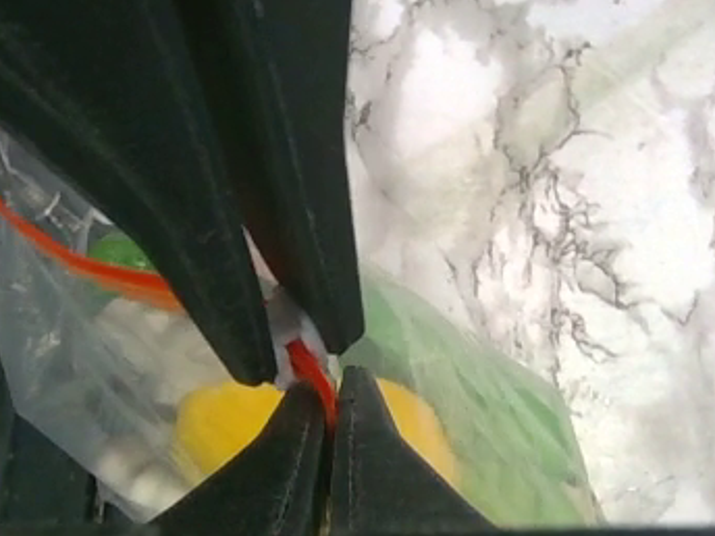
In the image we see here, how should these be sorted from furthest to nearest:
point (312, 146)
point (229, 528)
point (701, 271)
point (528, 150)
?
point (528, 150), point (701, 271), point (312, 146), point (229, 528)

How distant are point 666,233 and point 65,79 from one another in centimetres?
35.3

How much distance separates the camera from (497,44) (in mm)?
439

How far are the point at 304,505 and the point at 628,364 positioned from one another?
0.309m

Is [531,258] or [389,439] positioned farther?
[531,258]

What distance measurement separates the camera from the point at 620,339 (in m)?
0.371

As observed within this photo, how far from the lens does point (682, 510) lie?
340mm

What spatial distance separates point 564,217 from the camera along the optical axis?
1.303 feet

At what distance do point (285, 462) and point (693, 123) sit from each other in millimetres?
366

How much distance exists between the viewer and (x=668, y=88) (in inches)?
16.25

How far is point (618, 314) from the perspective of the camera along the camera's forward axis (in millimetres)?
375

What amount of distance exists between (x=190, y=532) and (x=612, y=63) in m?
0.400

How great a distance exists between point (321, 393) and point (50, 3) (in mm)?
72

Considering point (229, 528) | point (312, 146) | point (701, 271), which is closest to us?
point (229, 528)

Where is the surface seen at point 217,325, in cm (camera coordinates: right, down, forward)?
(-2.0, 0.8, 11.5)

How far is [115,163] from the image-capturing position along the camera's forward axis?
90 mm

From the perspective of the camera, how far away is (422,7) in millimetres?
456

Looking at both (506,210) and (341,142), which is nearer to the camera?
(341,142)

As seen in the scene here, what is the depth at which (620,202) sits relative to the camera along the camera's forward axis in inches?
15.54

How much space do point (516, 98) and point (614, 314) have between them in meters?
0.126

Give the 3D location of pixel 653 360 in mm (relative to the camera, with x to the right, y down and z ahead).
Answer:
(134, 42, 365)

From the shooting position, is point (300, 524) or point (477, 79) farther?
point (477, 79)

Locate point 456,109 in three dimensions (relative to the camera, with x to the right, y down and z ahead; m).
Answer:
(0.052, -0.083, 0.428)
